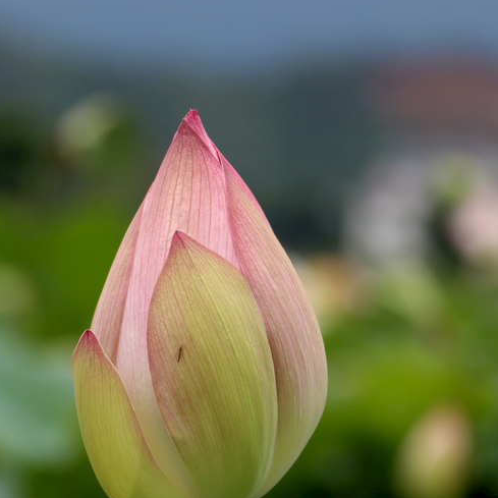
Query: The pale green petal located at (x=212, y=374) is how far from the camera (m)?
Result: Roughly 0.36 m.
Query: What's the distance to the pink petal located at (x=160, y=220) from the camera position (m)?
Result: It's 0.37 m away.
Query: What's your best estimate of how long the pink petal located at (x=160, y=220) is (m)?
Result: I'd say 0.09 m.
